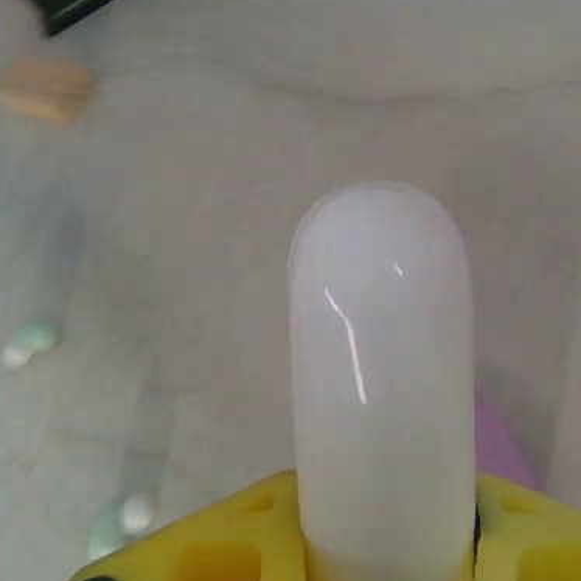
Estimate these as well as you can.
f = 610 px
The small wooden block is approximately 32 mm in width.
